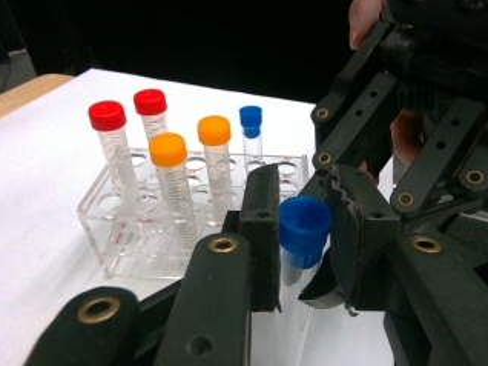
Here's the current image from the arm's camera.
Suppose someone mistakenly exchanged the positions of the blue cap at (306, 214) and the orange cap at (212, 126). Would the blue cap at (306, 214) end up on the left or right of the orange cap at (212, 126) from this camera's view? Left.
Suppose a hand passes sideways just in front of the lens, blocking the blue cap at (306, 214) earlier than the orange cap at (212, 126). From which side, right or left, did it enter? Right.
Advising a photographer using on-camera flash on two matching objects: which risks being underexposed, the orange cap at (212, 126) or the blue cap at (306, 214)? The orange cap.
